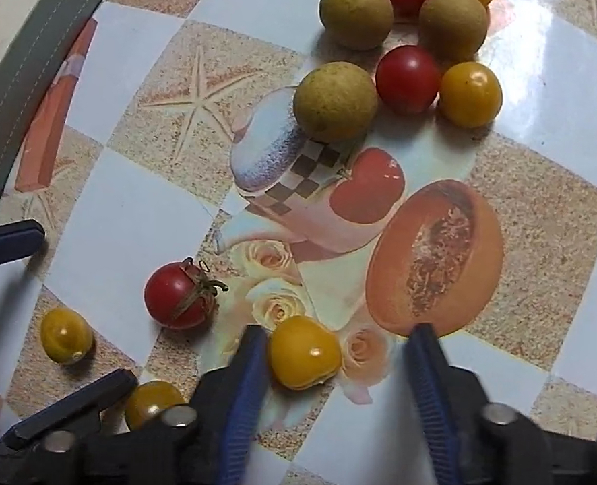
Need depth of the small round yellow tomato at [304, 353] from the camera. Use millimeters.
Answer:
Approximately 116 millimeters.
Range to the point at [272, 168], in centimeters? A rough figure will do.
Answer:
It's roughly 14 centimeters from the lens.
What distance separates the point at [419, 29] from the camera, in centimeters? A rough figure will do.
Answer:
Roughly 14 centimeters.
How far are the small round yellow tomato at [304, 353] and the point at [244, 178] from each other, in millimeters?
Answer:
64 millimeters or so.
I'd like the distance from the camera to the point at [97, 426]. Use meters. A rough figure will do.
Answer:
Its depth is about 0.12 meters.
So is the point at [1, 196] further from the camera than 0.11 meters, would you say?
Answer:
yes
